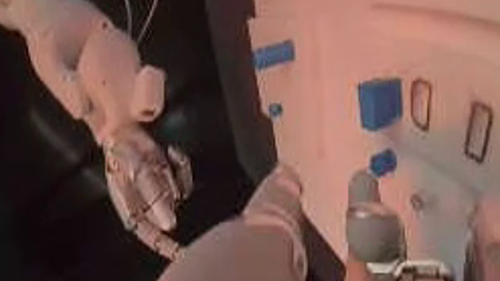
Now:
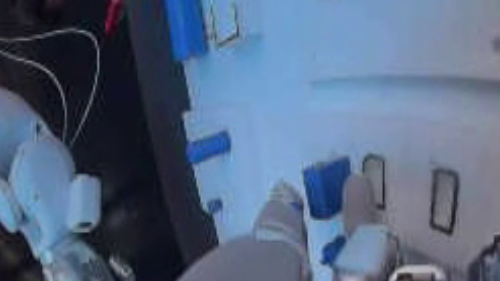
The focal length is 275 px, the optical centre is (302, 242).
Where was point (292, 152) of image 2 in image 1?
[350, 69]
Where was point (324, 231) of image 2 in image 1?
[374, 141]
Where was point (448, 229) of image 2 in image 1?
[479, 158]
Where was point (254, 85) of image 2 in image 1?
[319, 1]
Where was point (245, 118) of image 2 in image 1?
[310, 31]
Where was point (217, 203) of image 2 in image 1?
[278, 107]
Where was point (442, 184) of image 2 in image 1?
[478, 117]
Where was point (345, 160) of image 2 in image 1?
[397, 81]
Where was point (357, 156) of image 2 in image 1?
[408, 79]
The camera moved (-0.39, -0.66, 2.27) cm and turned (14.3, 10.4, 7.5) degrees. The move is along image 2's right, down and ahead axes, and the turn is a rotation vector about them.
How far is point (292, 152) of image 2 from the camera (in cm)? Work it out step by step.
In image 1: (350, 69)
Lens distortion: too large to triangulate
Depth ~ 17.5 cm
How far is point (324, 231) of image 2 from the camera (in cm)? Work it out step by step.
In image 1: (374, 141)
Lens distortion: too large to triangulate
Depth ~ 18.7 cm
